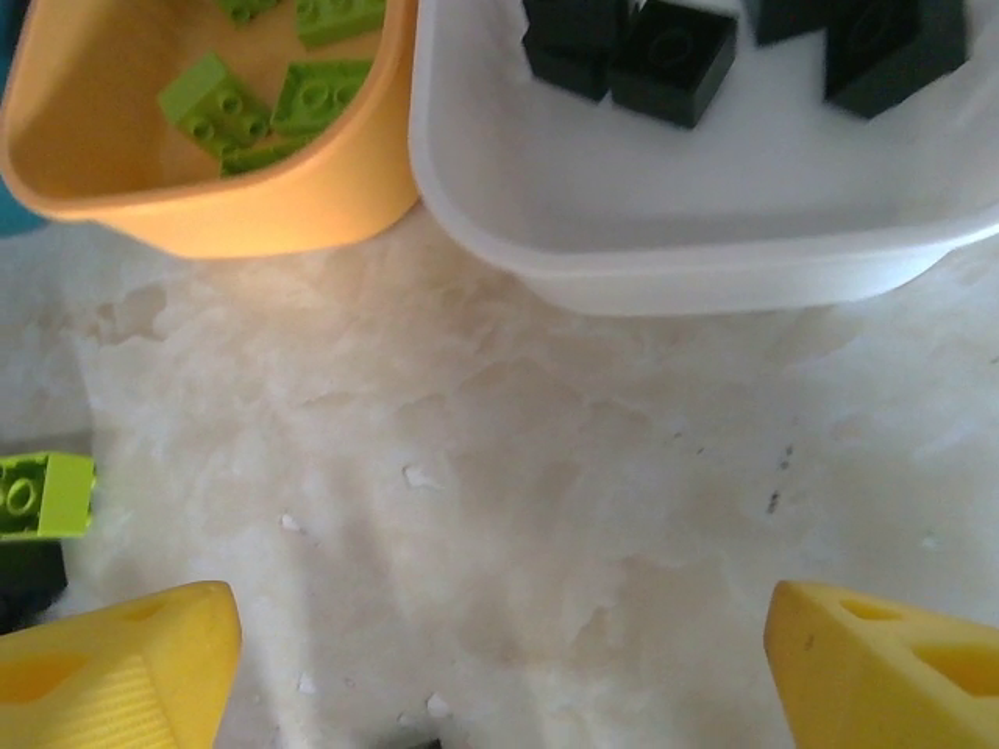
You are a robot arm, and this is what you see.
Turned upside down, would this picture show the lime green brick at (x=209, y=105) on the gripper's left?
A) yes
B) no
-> B)
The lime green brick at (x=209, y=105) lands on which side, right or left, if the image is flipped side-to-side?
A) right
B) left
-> A)
